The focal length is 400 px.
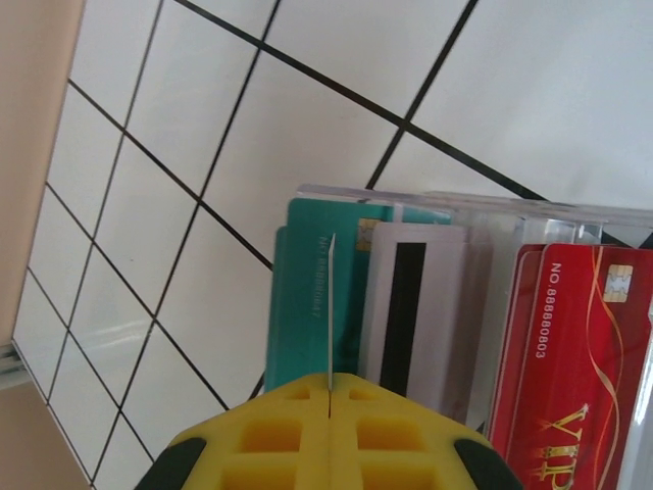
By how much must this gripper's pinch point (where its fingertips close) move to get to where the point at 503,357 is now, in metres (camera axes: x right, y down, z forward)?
(0.046, -0.005, 0.013)

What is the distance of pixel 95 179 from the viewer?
1.071 feet

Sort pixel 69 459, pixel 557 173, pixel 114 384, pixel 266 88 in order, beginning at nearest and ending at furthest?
pixel 557 173 < pixel 266 88 < pixel 114 384 < pixel 69 459

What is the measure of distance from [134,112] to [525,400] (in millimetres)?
298

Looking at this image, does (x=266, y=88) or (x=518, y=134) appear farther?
(x=266, y=88)

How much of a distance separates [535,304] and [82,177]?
0.357 m

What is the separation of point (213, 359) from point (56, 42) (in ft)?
1.002

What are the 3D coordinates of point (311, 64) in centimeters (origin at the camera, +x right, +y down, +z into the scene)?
(-0.6, -9.1, 20.1)

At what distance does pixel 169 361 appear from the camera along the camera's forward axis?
11.21 inches

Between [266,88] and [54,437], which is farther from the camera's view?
[54,437]

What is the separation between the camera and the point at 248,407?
7.5 centimetres

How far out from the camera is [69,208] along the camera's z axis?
355mm

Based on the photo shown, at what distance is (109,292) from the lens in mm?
325

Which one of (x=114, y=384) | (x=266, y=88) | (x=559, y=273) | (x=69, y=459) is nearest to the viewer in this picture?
(x=559, y=273)

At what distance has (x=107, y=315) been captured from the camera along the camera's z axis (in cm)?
32.9

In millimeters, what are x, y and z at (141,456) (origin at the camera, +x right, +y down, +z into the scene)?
(-144, 165, 315)

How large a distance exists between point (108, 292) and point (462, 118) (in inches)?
11.69

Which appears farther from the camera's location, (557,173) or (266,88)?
(266,88)

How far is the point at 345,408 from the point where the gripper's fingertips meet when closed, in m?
0.020

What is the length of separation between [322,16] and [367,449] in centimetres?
19.3

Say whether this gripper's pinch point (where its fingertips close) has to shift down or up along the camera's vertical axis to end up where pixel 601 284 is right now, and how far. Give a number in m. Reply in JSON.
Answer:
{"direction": "up", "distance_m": 0.024}

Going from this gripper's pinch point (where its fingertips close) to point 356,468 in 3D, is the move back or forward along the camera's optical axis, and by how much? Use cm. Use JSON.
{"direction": "back", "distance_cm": 3.6}

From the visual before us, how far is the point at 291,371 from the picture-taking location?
0.131 m

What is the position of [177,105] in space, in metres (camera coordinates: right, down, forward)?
(-0.096, -0.092, 0.262)

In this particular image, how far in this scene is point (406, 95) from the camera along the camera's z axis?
17.4 centimetres

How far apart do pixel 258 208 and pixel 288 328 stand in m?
0.111

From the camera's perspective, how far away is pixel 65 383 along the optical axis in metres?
0.382
